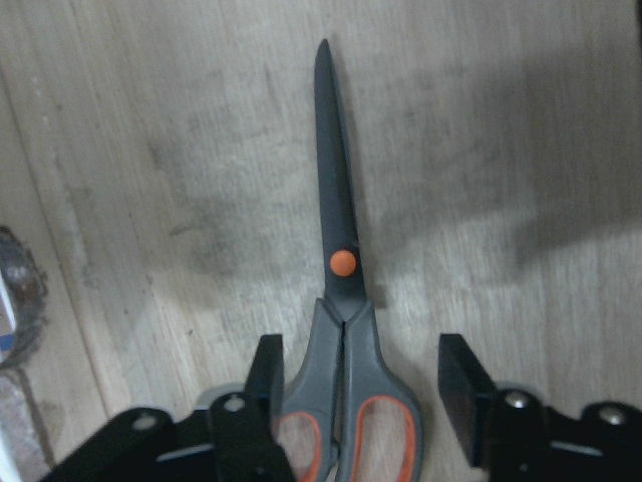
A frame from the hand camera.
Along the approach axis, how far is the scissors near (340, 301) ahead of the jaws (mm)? 26 millimeters more.
